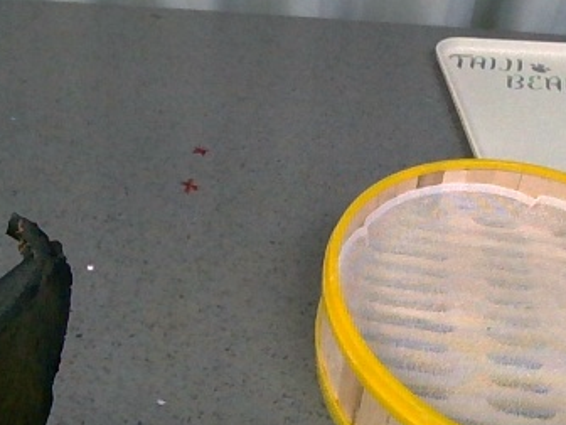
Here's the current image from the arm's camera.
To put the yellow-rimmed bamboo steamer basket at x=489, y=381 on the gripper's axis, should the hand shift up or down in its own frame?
Down

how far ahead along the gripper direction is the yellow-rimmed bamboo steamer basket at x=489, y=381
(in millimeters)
151 millimeters

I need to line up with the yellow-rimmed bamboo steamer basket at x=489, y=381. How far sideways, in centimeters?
Right 9.5 centimeters

